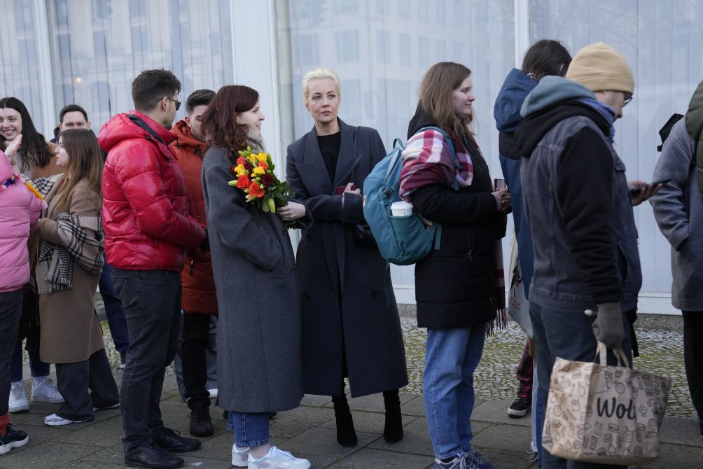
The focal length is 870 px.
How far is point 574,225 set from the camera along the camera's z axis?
2.96m

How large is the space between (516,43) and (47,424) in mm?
4941

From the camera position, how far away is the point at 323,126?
4.87m

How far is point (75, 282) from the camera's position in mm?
5448

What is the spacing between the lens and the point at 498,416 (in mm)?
5048

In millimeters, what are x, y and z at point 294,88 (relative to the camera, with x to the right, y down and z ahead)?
(-583, -1491, 8911)

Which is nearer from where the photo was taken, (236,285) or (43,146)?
(236,285)

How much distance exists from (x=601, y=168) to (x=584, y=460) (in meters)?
1.00

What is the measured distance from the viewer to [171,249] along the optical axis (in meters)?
4.54

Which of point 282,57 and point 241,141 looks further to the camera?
point 282,57

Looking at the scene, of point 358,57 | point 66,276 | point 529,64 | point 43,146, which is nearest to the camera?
point 529,64

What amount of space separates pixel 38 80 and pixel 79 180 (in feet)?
18.1

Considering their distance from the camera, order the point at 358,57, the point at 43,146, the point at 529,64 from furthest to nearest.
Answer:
the point at 358,57
the point at 43,146
the point at 529,64

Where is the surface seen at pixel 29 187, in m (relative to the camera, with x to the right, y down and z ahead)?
(-2.08, -0.31, 5.64)

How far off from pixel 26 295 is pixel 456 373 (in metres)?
2.97

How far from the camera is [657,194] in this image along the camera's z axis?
446 cm

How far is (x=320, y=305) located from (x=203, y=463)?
3.37 ft

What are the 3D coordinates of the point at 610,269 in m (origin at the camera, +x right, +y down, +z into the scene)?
(0.87, 0.12, 2.94)

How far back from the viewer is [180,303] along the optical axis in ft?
15.6

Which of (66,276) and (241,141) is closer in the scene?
(241,141)

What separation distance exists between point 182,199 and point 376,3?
4.46m

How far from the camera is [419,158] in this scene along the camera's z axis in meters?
3.93

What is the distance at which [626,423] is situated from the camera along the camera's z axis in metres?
2.90
